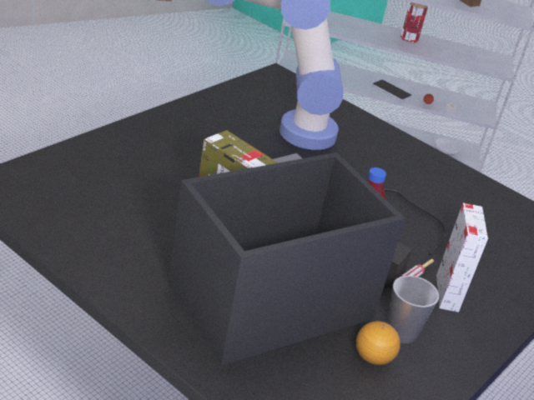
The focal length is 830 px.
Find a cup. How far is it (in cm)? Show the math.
Pixel: (408, 313)
Edge pixels: (395, 328), (423, 279)
Size in pixels = √((423 - 395)² + (328 - 279)²) = 56 px
Actual size ≈ 9.6 cm
Distance = focal length · actual size / size in pixels = 830 · 9.6 / 56 = 142.3 cm
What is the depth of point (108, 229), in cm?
153.1
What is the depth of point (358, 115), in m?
2.049
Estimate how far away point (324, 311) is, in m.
1.360
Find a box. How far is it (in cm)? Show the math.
Pixel: (461, 257)
Edge pixels: (442, 309), (480, 207)
Size in pixels = √((480 - 442)² + (309 - 207)²) = 109 px
Actual size ≈ 19.5 cm
Distance = focal length · actual size / size in pixels = 830 · 19.5 / 109 = 148.5 cm
